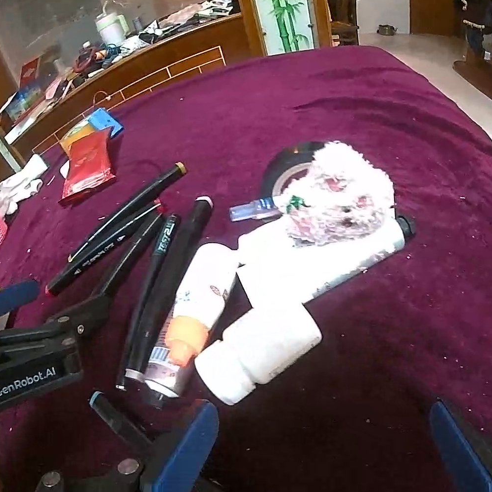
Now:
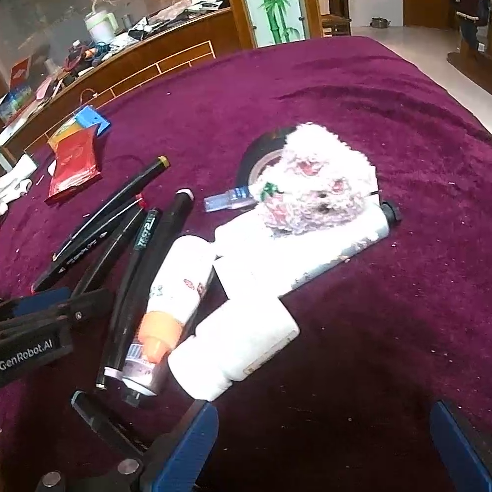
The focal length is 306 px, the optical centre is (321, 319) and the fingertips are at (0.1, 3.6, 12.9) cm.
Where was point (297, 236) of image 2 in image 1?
[319, 246]
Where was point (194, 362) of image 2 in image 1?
[220, 365]
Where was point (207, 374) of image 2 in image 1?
[232, 377]
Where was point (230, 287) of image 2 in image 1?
[252, 294]
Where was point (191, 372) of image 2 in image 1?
[217, 375]
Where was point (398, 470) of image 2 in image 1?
[410, 469]
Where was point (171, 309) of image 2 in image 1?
[198, 314]
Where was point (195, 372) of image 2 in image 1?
[220, 375]
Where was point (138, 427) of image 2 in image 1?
[158, 427]
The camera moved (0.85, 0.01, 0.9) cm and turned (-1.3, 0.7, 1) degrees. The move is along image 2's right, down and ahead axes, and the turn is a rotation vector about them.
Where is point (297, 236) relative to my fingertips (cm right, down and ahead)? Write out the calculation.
Match in image 1: (319, 246)
Lens distortion: small
Corrected for the turn = (319, 246) rotated by (1.3, -0.7, -1) degrees = (314, 239)
Disparity in x = 314 − 297 = 17 px
Pixels from centre = 314 − 321 = -7 px
Depth = (focal length × move right − pixels from centre × move ahead) ÷ disparity = (306 × 0.85 − (-7) × 0.9) ÷ 17 = (260.1 − (-6.3)) ÷ 17 = 266.4 ÷ 17 = 15.7 cm
Right of the camera ≈ -1.3 cm
Down from the camera ≈ -4.4 cm
Offset = (right, down, depth) − fingertips = (-1.3, -4.4, 15.7) − (0.1, 3.6, 12.9) = (-1.4, -8.0, 2.8) cm
Would the fingertips close on that exact spot? no
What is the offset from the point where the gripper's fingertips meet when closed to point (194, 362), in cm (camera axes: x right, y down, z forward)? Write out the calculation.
Match in image 1: (220, 365)
Lens distortion: too large to triangulate
Depth ≈ 12.5 cm
Right of the camera ≈ -5.6 cm
Down from the camera ≈ 1.9 cm
Offset = (right, down, depth) − fingertips = (-5.6, 1.9, 12.5) − (0.1, 3.6, 12.9) = (-5.7, -1.7, -0.4) cm
Would the fingertips close on that exact spot? no
